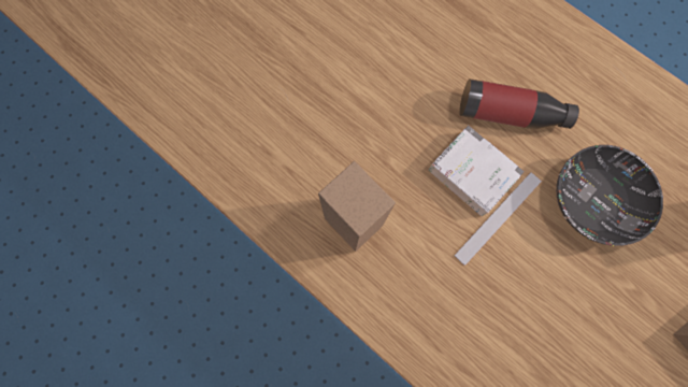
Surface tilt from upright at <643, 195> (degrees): 39 deg
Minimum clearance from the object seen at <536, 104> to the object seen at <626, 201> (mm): 32mm
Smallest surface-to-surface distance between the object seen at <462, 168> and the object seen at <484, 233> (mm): 8mm
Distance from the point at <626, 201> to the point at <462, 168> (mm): 205mm
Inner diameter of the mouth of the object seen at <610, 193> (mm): 115mm
